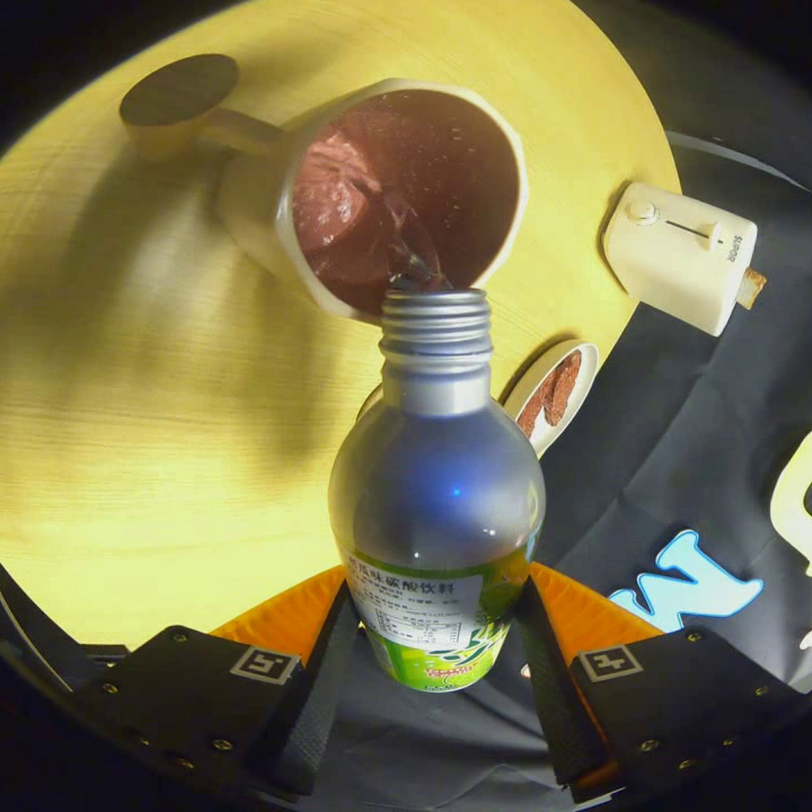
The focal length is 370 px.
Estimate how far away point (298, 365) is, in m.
0.226
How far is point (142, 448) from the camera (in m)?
0.179
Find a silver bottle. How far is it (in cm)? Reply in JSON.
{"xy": [435, 483], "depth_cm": 8.0}
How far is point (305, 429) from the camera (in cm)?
26.0
